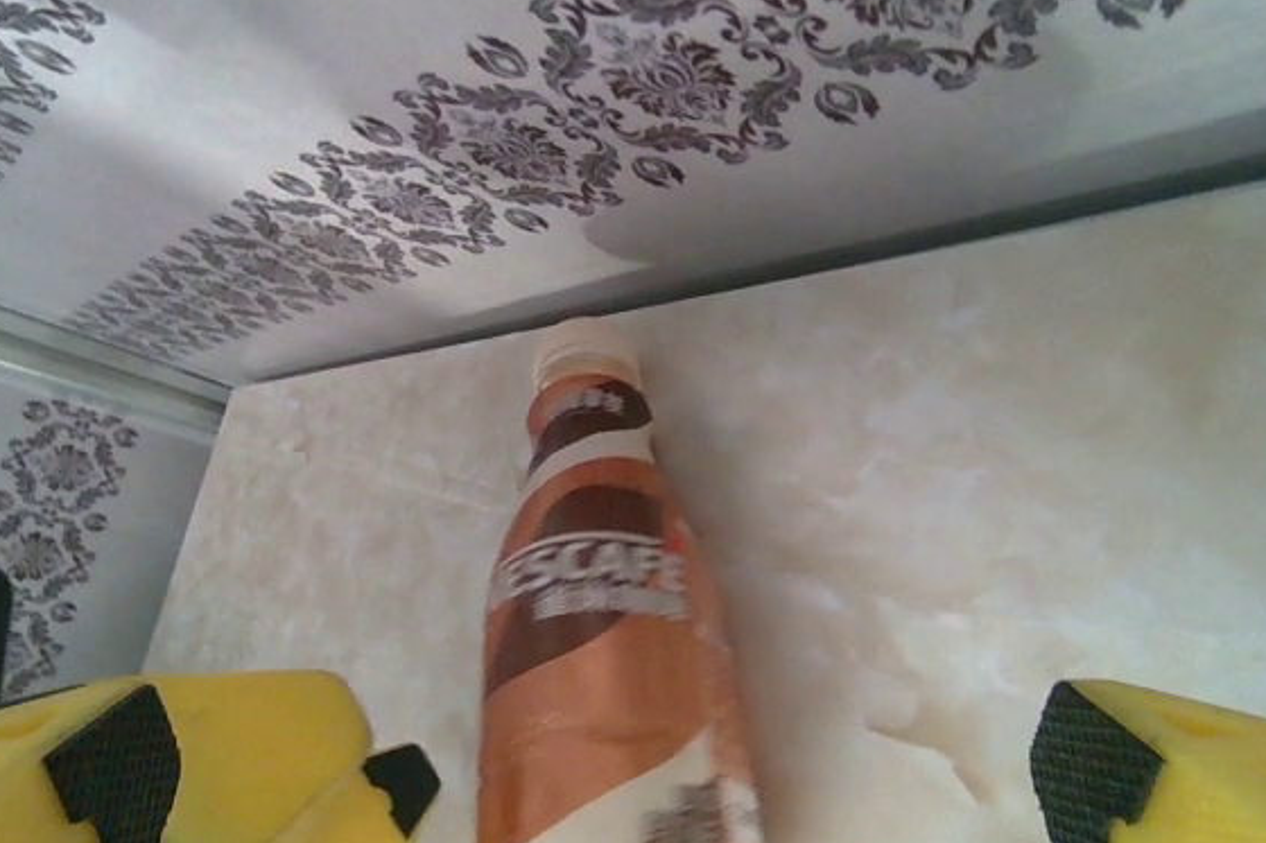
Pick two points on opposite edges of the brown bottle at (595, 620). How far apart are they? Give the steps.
True span ≈ 5.4 cm
Edges: (487, 620), (722, 620)
Span in pixels = 722 − 487 = 235 px
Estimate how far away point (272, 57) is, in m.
0.230
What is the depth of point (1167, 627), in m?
0.156
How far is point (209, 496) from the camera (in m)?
0.554
